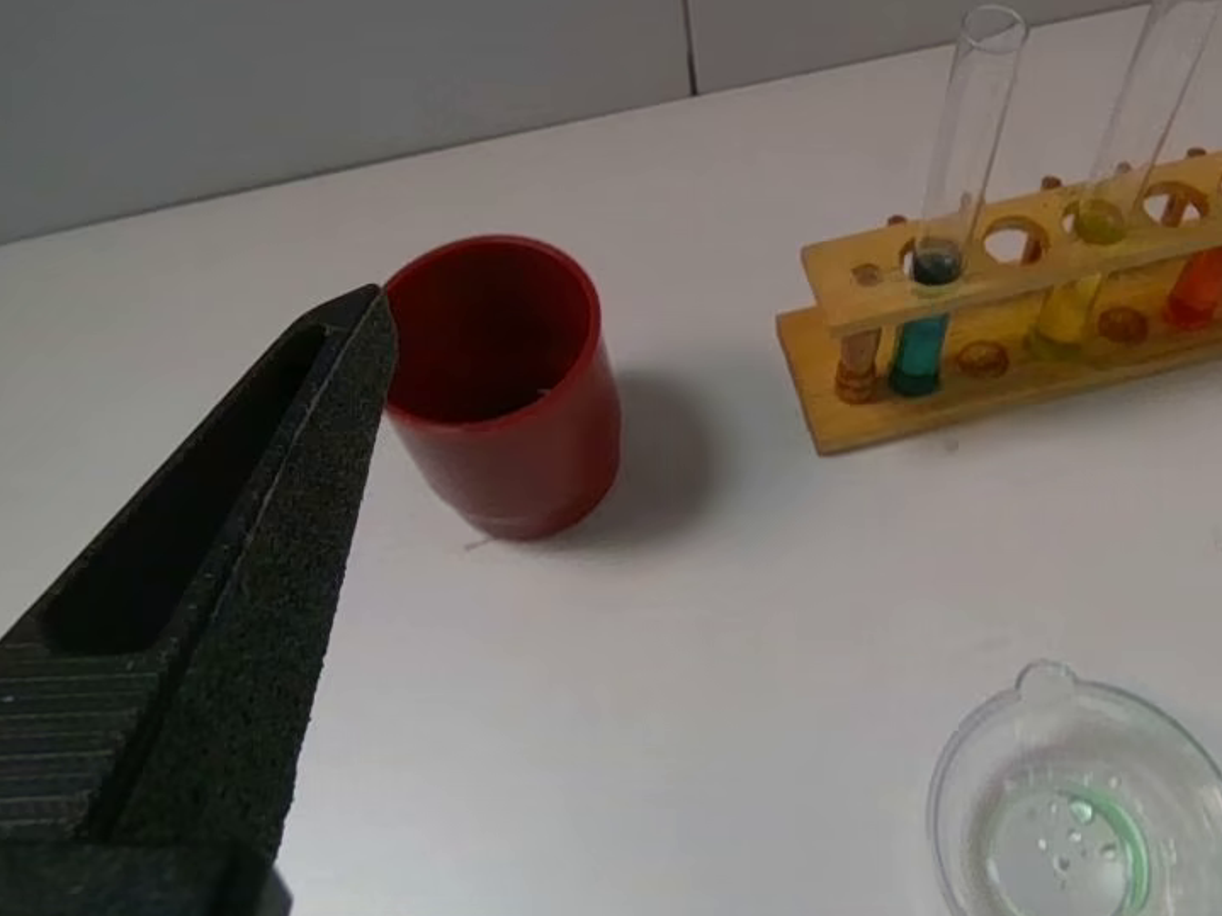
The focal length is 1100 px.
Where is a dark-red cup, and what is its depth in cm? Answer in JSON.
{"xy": [495, 383], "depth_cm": 43.6}
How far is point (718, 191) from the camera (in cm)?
52.6
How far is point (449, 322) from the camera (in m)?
0.403
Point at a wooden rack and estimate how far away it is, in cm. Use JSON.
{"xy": [986, 340], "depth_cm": 45.1}
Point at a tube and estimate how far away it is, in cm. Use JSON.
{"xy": [1183, 9], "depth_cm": 29.8}
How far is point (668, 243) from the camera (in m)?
0.508
